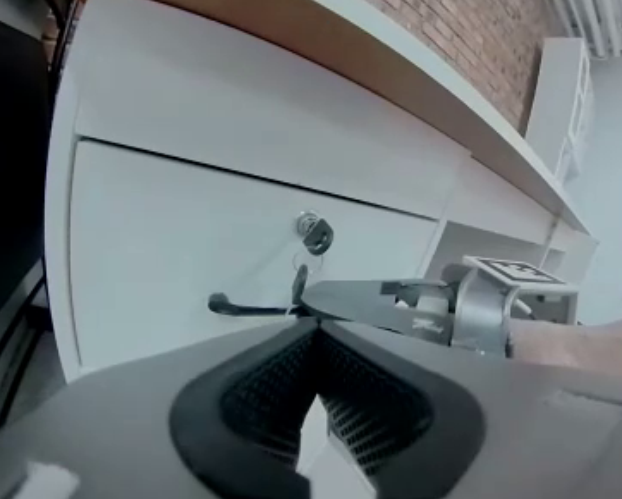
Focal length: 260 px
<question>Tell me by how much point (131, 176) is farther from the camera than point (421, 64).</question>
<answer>0.029 m</answer>
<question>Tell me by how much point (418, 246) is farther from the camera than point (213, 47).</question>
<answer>0.148 m</answer>
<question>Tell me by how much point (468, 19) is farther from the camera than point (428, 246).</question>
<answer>0.490 m</answer>
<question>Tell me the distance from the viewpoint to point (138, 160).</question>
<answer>0.124 m</answer>
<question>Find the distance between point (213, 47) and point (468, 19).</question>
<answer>1.328 m</answer>
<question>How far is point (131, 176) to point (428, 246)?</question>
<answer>0.268 m</answer>
